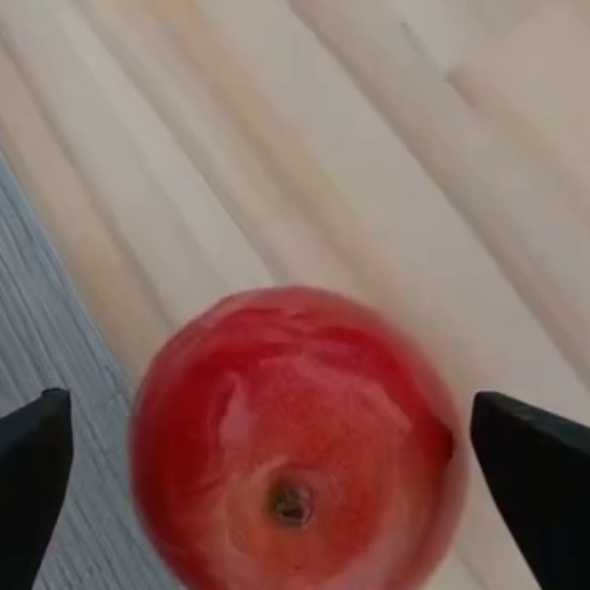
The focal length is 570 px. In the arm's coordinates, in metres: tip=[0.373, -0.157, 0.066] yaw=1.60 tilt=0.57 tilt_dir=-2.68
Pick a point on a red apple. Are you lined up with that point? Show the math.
Red apple: at (283, 460)
Spot straight below the gripper: (283, 412)
Error right in the image: about 0.000 m
Error up in the image: about -0.009 m
Image right, in the arm's axes = (cos(yaw), sin(yaw)) = (cos(1.60), sin(1.60)) = (-0.029, 1.000)
Image up, in the arm's axes = (-sin(yaw), cos(yaw)) = (-1.000, -0.029)
Move = error right * image right + error up * image up = 0.000 * (-0.029, 1.000) + (-0.009) * (-1.000, -0.029) = (0.009, 0.000) m
New position = tip + move = (0.373, -0.157) + (0.009, 0.000) = (0.382, -0.157) m
Distance to move = sqrt(0.009^2 + 0.000^2) = 0.009 m
Lined up (within 0.02 m)? 0.009 < 0.02, so yes
